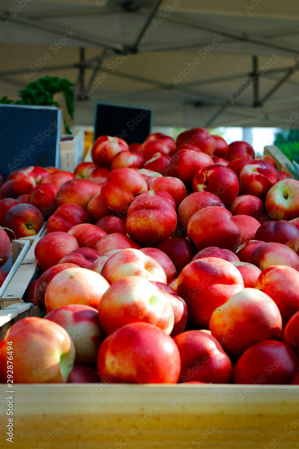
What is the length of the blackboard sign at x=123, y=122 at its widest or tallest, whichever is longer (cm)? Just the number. 18
